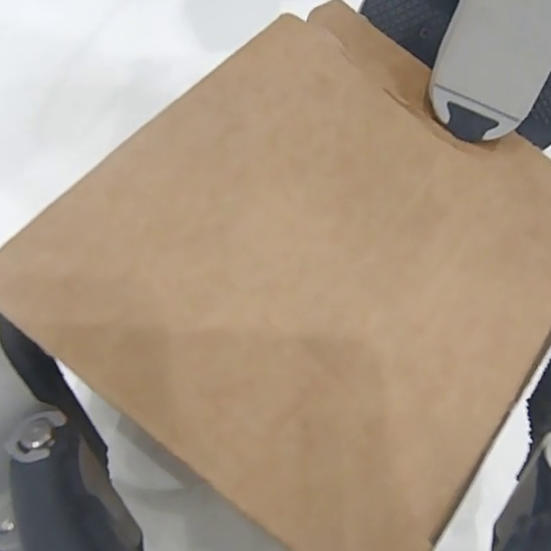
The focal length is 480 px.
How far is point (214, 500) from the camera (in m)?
0.139
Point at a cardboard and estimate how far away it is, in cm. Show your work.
Pixel: (320, 292)
Edges: (144, 127), (502, 420)
Size in the image = √((502 - 144)² + (420 - 127)²) = 463 px
Physical size ≈ 8.8 cm
Distance from the camera = focal length × physical size / size in the image = 480 × 8.8 / 463 = 9.1 cm
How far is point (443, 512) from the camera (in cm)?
8.3
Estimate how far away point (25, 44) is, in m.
0.181
